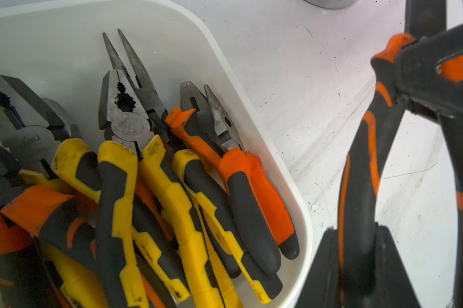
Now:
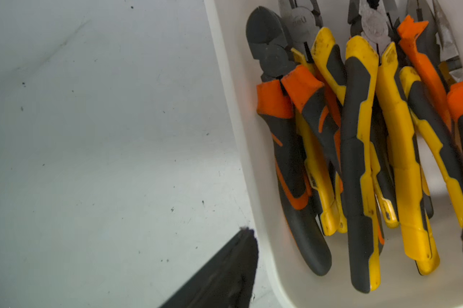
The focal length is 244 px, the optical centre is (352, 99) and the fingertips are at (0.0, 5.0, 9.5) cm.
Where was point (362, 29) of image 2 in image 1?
[113, 133]
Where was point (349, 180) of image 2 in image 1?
[108, 280]
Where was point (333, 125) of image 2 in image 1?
[90, 233]
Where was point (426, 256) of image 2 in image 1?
out of view
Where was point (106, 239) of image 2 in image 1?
out of view
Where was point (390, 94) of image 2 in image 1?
[158, 181]
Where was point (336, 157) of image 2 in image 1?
[95, 265]
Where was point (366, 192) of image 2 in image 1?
[130, 283]
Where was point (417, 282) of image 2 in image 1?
out of view
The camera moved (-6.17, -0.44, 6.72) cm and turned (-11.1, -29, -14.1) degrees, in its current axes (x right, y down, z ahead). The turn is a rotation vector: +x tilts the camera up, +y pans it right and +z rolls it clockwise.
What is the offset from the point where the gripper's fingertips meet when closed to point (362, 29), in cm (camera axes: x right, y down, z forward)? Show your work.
Match in image 1: (113, 133)
Lens distortion: small
With the camera's turn undone = (113, 133) rotated by (11.1, 29, 14.1) degrees = (287, 51)
Disparity in x = 287 − 362 = -75 px
Pixels from centre = 287 − 352 = -65 px
Depth = (focal length × move right − pixels from centre × move ahead) / disparity = (244 × (-6.17) − (-65) × 6.72) / (-75) = (-1505.48 − (-436.8)) / (-75) = -1068.68 / (-75) = 14.2 cm
Right of the camera ≈ 0.6 cm
Down from the camera ≈ -3.9 cm
Offset = (right, down, depth) − fingertips = (0.6, -3.9, 14.2) − (0.0, 5.0, 9.5) = (0.6, -8.9, 4.7) cm
Between the fingers? no
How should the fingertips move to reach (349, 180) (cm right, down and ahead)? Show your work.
Match in image 1: (108, 280)
Lens distortion: small
With the camera's turn undone = (108, 280) rotated by (11.1, 29, 14.1) degrees = (273, 149)
Disparity in x = 273 − 349 = -76 px
Pixels from centre = 273 − 352 = -79 px
Depth = (focal length × move right − pixels from centre × move ahead) / disparity = (244 × (-6.17) − (-79) × 6.72) / (-76) = (-1505.48 − (-530.88)) / (-76) = -974.6 / (-76) = 12.8 cm
Right of the camera ≈ -0.2 cm
Down from the camera ≈ 4.0 cm
Offset = (right, down, depth) − fingertips = (-0.2, 4.0, 12.8) − (0.0, 5.0, 9.5) = (-0.2, -1.0, 3.3) cm
Between the fingers? no
